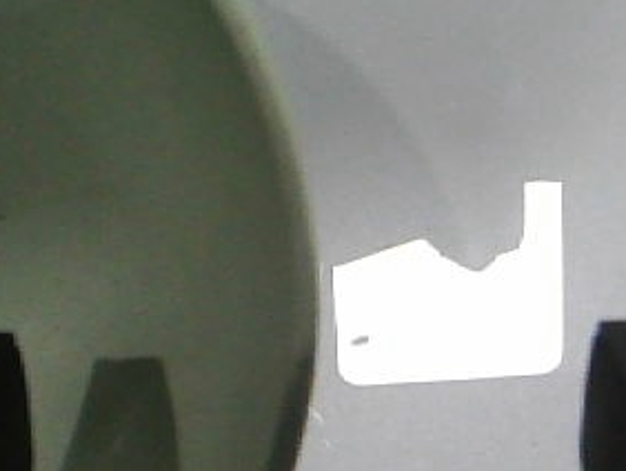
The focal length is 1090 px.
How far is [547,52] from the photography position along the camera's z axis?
16.7cm

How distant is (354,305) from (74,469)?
4.9cm

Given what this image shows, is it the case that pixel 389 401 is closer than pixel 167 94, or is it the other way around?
pixel 167 94

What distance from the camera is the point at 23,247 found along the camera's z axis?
0.17 m

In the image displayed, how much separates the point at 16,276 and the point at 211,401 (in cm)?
3.6

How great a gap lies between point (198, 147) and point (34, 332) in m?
0.04

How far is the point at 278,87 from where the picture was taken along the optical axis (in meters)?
0.17

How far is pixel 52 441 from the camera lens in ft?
0.56

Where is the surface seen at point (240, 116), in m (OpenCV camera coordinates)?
(-0.011, -0.018, 0.164)

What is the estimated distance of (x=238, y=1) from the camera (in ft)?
0.53

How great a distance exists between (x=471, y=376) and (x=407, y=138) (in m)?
0.04

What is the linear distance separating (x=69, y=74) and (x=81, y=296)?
3.4 centimetres

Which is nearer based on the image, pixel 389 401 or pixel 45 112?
pixel 45 112

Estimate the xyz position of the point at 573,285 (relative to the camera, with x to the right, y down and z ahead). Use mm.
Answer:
(42, 8, 178)

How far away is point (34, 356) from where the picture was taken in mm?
169

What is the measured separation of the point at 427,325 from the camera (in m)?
0.18

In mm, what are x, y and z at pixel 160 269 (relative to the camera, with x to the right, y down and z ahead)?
(-23, 5, 167)

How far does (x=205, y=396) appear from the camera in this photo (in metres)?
0.16

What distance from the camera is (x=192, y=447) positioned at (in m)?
0.16

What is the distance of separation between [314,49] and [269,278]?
35mm
